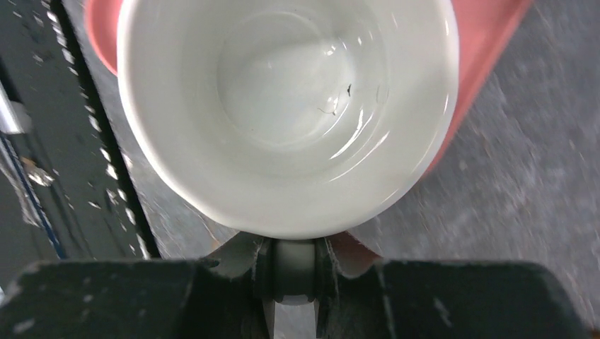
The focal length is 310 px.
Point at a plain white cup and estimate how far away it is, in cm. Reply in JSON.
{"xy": [288, 94], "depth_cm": 13.6}
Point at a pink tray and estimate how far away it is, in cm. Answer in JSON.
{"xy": [488, 18], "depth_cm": 17.9}
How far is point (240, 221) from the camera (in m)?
0.092
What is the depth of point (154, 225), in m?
0.218
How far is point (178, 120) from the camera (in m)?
0.095
